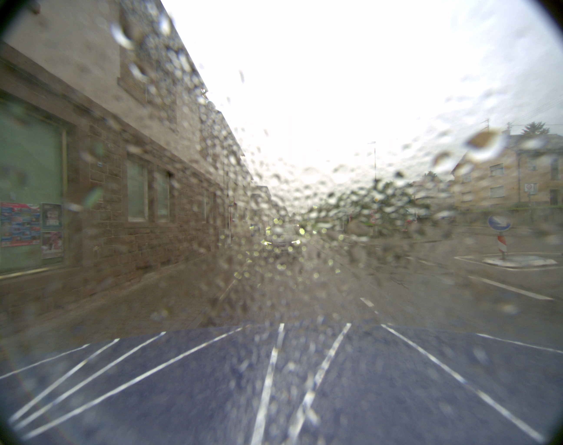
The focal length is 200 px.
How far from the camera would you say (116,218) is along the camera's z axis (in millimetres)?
4241

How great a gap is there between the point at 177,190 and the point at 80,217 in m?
3.44

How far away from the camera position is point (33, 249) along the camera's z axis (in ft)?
9.69

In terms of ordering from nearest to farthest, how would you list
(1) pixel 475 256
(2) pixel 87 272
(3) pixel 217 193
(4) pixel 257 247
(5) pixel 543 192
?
(2) pixel 87 272
(1) pixel 475 256
(3) pixel 217 193
(4) pixel 257 247
(5) pixel 543 192

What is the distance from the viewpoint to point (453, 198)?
115ft

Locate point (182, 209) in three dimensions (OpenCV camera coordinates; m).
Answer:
(-3.55, -0.53, 7.03)

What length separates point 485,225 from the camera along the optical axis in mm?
6525

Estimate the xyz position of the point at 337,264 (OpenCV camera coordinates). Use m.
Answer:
(2.12, 1.51, 7.58)

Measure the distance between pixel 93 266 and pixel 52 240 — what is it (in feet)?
2.34

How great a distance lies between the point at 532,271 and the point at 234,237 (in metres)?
12.2

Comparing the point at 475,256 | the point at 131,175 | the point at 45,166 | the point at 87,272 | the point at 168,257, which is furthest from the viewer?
the point at 475,256

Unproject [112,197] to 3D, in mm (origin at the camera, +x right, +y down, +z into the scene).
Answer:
(-3555, -567, 4125)

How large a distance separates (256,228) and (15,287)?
2431cm

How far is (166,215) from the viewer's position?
21.1 ft

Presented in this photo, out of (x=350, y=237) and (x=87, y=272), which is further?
(x=350, y=237)

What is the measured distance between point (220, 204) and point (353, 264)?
25.8 feet

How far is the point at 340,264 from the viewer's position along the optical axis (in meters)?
7.51

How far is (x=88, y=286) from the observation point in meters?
3.54

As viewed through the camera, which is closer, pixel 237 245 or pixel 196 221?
pixel 196 221

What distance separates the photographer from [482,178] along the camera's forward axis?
26.1 metres

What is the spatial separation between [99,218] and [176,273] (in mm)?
2919

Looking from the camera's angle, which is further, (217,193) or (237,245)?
(237,245)

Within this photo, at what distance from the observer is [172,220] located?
645 centimetres
